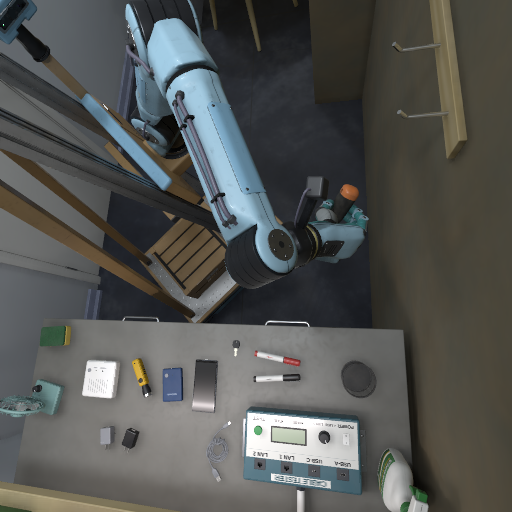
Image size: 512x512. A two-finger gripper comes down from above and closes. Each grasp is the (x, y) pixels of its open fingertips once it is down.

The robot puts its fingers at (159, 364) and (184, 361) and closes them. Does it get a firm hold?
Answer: No

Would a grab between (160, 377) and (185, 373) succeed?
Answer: Yes

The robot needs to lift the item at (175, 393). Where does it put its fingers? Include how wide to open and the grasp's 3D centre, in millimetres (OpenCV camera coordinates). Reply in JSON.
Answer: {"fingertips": [[159, 385], [186, 383]], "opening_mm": 89, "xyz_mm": [-255, 396, 998]}

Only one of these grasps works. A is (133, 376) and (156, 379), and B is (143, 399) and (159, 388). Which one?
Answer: A

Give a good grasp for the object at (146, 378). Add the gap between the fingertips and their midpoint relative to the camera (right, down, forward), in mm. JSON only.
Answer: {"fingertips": [[134, 380], [153, 375]], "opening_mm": 68, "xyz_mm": [-352, 384, 1019]}

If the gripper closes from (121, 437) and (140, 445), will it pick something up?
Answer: Yes

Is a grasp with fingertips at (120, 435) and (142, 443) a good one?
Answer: Yes

